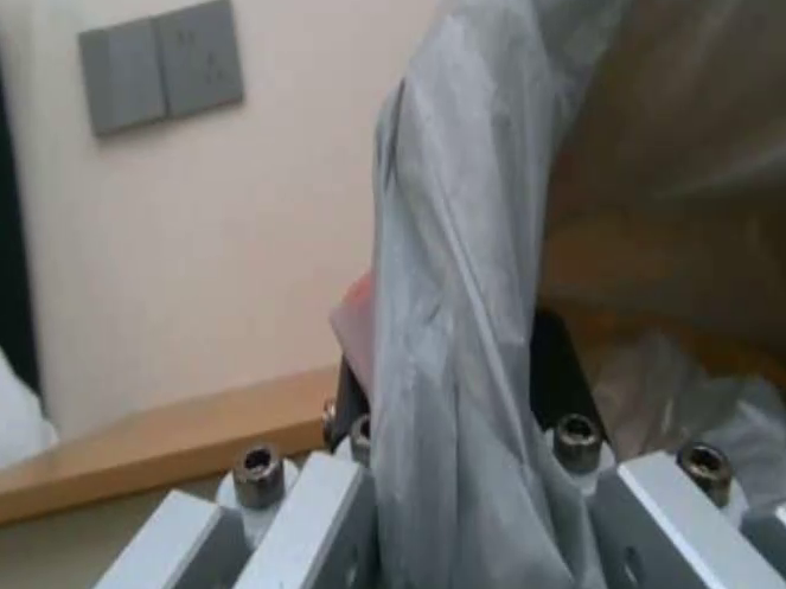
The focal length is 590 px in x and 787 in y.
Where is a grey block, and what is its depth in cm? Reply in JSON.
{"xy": [197, 34], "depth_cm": 64.0}
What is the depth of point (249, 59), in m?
0.64
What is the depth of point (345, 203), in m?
0.65
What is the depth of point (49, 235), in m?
0.65
